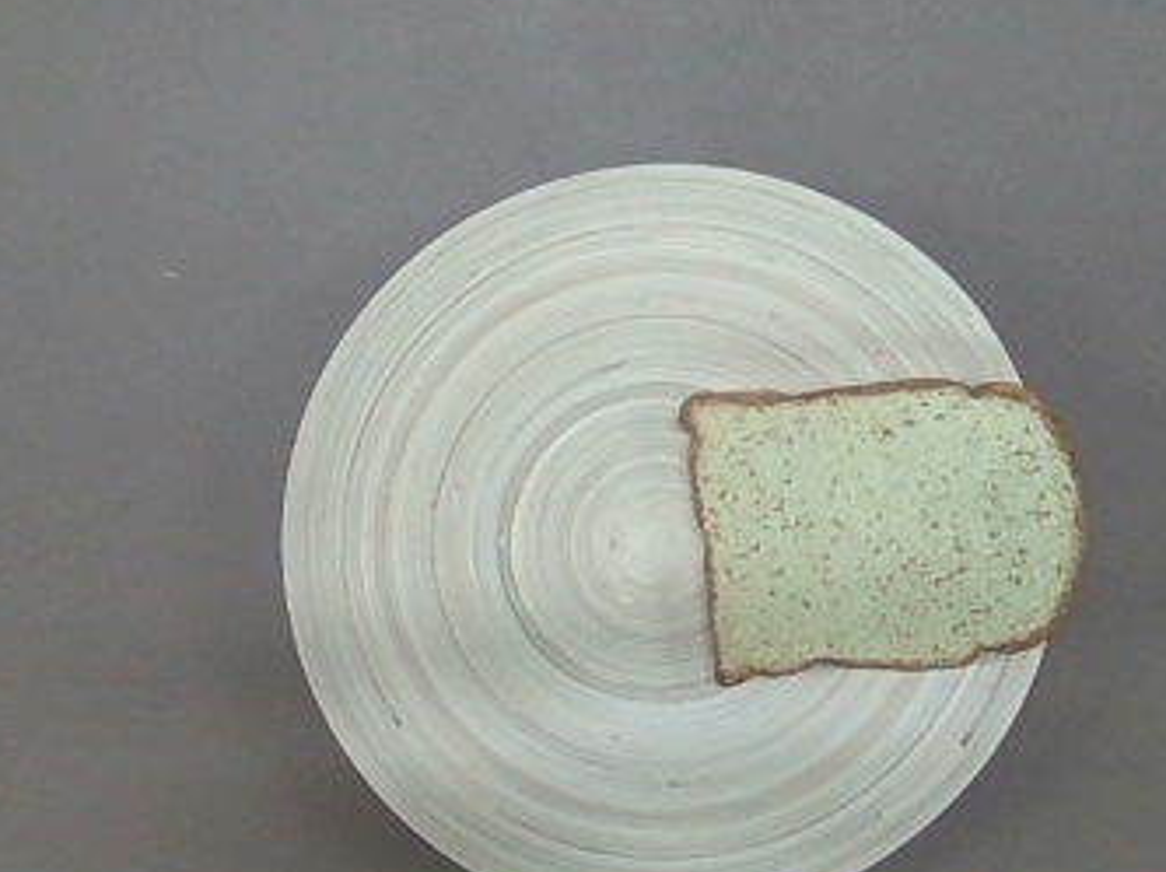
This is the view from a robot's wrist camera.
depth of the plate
55.2 cm

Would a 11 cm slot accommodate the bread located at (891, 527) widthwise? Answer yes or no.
no

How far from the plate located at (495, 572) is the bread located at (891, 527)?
15.7 cm

